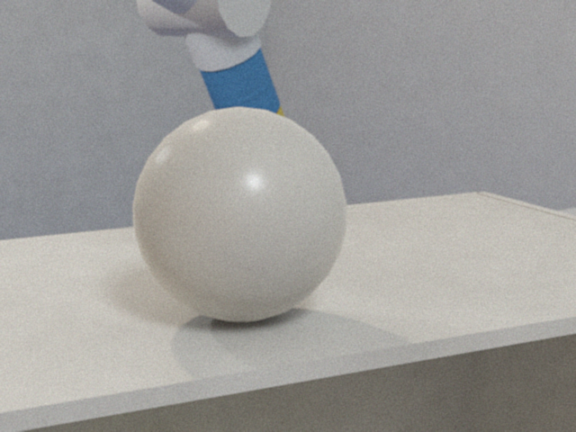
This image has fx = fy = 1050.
Can the hand, opened 0.037 meters, get around the ball at 239,214?
Options: No | Yes
-> No
At what distance from the camera does the ball at 239,214 appear?
Options: 0.30 meters | 0.58 meters
-> 0.30 meters
